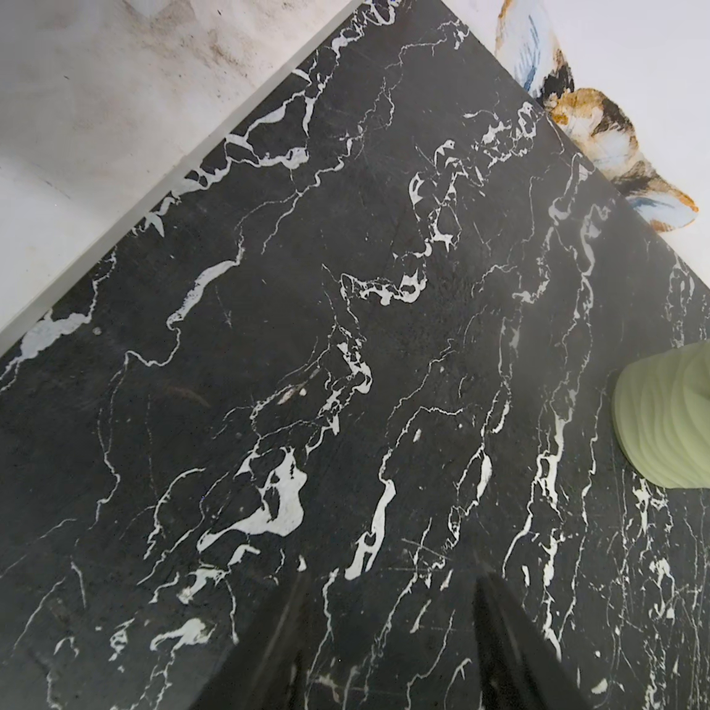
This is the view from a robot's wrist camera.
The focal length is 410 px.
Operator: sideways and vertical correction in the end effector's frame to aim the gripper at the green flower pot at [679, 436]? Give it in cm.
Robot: right 19.4cm, down 8.3cm
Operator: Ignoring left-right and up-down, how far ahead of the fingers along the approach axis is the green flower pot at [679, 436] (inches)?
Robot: ~6.7in
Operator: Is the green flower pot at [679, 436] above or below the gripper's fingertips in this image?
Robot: above
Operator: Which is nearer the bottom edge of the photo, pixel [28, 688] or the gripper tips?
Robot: pixel [28, 688]
